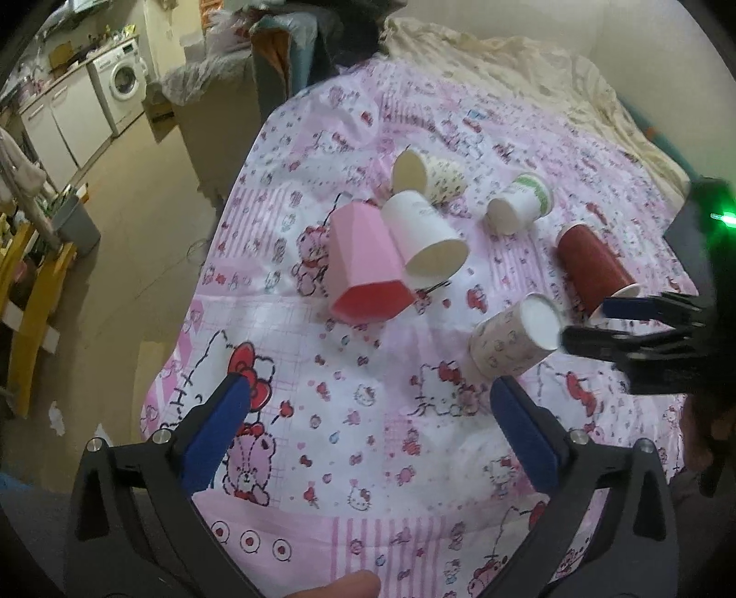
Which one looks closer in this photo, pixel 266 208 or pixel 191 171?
pixel 266 208

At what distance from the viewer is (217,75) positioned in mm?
443

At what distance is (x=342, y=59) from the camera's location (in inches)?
28.32

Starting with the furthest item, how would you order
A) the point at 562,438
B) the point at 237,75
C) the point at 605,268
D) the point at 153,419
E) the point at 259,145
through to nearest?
the point at 237,75 → the point at 259,145 → the point at 605,268 → the point at 153,419 → the point at 562,438

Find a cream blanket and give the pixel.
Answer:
[529,69]

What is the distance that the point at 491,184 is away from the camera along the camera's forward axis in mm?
396

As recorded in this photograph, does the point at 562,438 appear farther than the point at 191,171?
No

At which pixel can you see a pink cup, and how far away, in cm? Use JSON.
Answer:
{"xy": [363, 262], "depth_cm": 20.6}

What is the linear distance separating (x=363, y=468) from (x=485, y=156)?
1.662 ft

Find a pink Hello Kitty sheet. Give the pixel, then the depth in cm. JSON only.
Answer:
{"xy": [368, 413], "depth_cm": 20.7}

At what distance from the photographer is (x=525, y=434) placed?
0.075 m

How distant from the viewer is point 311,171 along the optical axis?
1.064 ft

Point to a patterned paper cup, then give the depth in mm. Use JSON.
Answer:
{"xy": [514, 341], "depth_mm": 204}

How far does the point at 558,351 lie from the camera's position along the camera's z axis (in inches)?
10.52

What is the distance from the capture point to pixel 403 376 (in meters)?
0.233

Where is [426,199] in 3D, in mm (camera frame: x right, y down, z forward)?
(62, -105, 297)

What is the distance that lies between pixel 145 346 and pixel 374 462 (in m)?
0.888

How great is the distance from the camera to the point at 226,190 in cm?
80.9

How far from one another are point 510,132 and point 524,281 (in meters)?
0.403

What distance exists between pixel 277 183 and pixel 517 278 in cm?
31.6

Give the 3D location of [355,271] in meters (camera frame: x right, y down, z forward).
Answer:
(-0.010, -0.017, 0.201)

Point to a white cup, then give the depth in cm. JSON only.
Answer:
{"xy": [423, 234], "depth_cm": 23.7}

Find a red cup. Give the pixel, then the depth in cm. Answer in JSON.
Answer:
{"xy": [593, 272], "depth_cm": 26.6}
